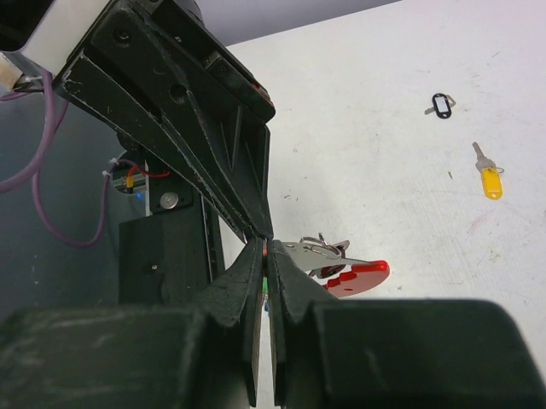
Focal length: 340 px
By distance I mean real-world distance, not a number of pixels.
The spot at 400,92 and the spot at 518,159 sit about 8 in from each other.
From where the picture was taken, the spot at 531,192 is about 18 in away.
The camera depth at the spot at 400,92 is 22 in.
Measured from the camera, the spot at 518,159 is 19 in away.
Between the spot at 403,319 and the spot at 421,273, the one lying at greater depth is the spot at 421,273.
